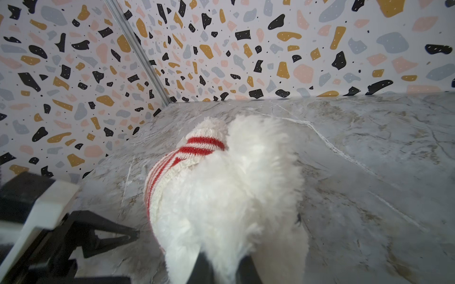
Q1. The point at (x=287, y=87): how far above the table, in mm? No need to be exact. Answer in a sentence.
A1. It's 16 millimetres up.

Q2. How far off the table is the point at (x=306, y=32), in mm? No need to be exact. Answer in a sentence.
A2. Its height is 159 millimetres.

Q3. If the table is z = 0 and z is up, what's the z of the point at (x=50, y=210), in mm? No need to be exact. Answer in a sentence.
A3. Its height is 204 millimetres.

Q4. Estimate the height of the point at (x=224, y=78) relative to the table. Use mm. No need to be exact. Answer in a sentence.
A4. Its height is 72 millimetres.

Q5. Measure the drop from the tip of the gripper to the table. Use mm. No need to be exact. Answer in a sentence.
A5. The tips are 190 millimetres up.

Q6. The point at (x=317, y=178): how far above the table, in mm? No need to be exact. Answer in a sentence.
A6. It's 0 millimetres up.

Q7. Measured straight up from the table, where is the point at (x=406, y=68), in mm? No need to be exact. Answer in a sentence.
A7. Its height is 41 millimetres.

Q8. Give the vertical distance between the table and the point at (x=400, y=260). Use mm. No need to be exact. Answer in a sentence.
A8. It's 0 millimetres up.

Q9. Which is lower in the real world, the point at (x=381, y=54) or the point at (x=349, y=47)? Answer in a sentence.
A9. The point at (x=381, y=54) is lower.

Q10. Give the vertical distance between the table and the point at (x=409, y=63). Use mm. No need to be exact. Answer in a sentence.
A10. It's 53 millimetres up.

